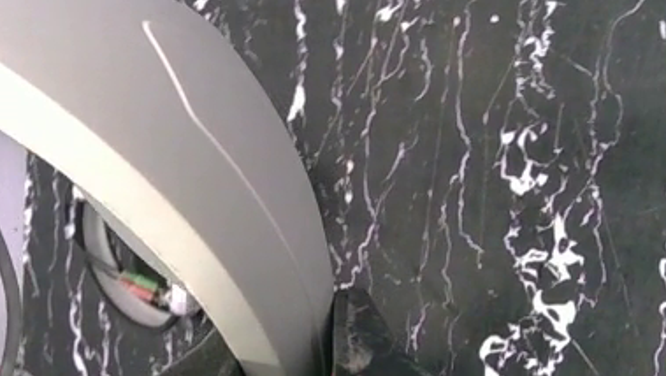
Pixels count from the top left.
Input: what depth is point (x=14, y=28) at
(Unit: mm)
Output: Approx. 82 millimeters.
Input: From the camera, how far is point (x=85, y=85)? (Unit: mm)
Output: Approx. 84 millimeters.
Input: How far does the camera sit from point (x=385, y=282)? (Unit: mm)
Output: Approx. 537 millimeters.
